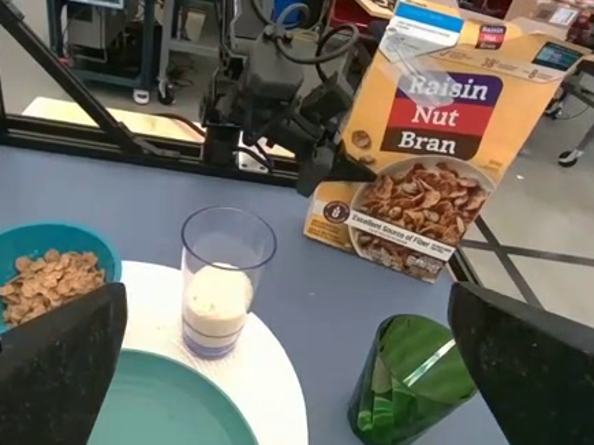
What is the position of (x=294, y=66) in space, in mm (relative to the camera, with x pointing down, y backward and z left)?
(-167, -471, 4)

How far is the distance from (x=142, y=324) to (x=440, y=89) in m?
0.414

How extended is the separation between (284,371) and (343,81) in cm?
32.8

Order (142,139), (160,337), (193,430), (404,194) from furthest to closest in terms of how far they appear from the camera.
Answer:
1. (142,139)
2. (404,194)
3. (160,337)
4. (193,430)

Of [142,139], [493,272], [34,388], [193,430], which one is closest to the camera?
[34,388]

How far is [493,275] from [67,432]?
2383mm

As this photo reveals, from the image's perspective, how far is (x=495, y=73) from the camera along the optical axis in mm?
482

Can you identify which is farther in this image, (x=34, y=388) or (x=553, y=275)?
(x=553, y=275)

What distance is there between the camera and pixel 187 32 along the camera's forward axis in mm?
3017

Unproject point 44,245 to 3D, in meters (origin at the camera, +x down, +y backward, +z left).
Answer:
(0.025, -0.443, 0.274)

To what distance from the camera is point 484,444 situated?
1.516 feet

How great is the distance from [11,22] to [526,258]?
2.500 m

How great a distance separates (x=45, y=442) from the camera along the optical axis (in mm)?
67

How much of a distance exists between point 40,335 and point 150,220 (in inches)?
21.59

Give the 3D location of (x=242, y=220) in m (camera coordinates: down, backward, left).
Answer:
(-0.002, -0.411, 0.053)

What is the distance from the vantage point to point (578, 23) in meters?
3.303

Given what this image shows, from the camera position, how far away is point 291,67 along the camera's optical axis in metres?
0.470

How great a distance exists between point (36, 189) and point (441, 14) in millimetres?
552

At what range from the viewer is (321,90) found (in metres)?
0.509

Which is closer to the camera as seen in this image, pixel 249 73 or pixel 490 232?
pixel 249 73

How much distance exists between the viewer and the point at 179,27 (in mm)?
2858

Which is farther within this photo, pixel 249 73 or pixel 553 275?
pixel 553 275

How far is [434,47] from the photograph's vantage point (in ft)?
1.547
